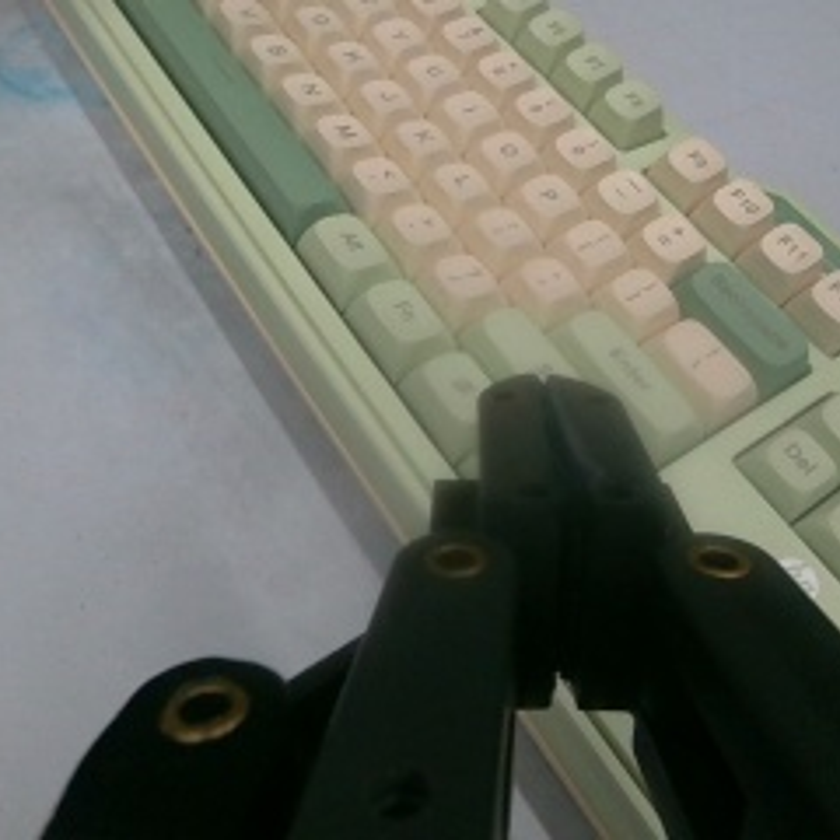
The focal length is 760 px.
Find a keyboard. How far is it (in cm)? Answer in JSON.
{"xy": [474, 225], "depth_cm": 19.2}
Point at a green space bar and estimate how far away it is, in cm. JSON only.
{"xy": [274, 162], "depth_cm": 19.1}
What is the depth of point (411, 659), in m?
0.060
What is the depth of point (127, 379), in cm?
17.9
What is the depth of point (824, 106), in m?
0.330
